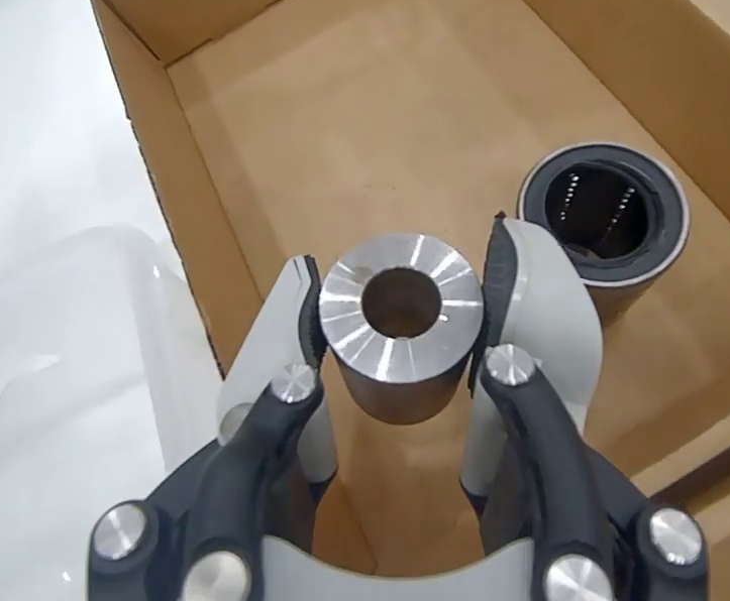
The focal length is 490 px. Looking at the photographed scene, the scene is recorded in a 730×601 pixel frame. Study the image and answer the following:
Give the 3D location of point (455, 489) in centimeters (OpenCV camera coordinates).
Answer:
(3.5, 7.5, 19.5)

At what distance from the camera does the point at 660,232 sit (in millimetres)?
134

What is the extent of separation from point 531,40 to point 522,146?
0.219 ft

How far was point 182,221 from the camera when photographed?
19.6 cm

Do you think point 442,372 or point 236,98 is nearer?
point 442,372

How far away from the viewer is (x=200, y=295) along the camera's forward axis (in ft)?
0.574

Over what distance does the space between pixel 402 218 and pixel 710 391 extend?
14.9 centimetres

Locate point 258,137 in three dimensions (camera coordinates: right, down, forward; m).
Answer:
(-0.060, -0.090, 0.266)

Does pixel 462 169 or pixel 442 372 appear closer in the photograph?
pixel 442 372

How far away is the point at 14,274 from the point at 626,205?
19.9 centimetres

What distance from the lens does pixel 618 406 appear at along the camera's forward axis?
186mm

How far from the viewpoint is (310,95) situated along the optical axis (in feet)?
0.869

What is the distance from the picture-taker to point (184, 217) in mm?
201

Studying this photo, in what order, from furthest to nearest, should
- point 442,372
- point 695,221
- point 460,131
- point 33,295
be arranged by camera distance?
point 460,131, point 695,221, point 33,295, point 442,372

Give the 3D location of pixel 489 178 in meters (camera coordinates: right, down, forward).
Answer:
(0.058, -0.059, 0.225)

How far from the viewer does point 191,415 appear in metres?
0.135

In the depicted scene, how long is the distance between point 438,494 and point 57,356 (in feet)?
0.543

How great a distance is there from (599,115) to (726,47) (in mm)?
71

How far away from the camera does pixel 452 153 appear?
0.766ft

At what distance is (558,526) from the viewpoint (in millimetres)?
64

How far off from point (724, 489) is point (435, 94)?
212mm

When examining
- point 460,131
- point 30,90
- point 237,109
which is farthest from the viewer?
point 30,90

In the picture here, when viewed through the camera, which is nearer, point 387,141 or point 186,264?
point 186,264
